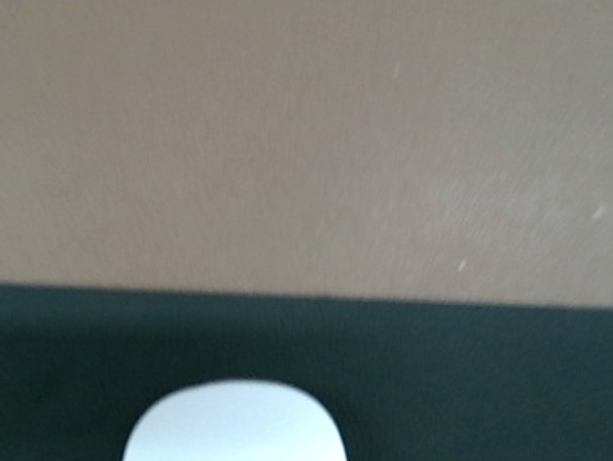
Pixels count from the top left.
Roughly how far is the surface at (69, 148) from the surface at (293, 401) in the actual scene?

Around 8.7 centimeters.

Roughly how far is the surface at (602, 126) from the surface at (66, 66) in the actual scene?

Around 13.9 centimeters.

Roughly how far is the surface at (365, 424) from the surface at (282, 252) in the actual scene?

Around 5.0 centimeters.

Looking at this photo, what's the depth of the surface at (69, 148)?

Around 16.8 centimeters.

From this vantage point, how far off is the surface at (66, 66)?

Around 16.9 centimeters.

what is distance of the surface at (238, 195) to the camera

Around 16.9 centimeters.

